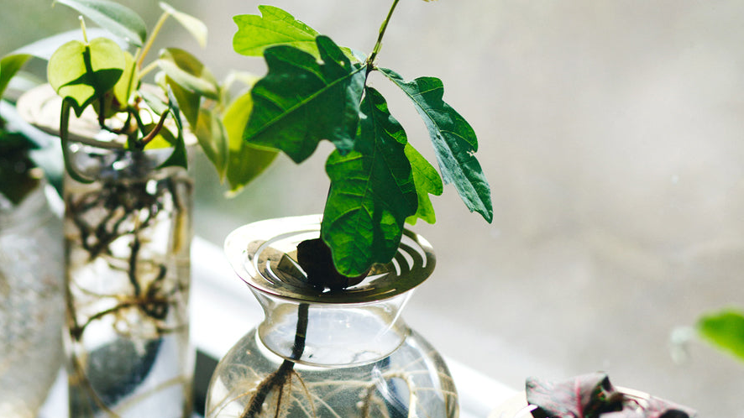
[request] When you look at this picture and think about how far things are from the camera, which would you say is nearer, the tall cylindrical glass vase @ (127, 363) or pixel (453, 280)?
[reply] The tall cylindrical glass vase @ (127, 363) sits closer.
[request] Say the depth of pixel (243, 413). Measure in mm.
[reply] The depth is 556 mm.
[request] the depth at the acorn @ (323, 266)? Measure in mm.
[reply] It's 540 mm away.
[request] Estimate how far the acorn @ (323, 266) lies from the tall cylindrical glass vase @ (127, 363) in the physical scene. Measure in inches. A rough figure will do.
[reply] About 6 in.
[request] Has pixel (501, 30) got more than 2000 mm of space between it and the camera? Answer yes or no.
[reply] no
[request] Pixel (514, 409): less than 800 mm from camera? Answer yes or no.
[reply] yes
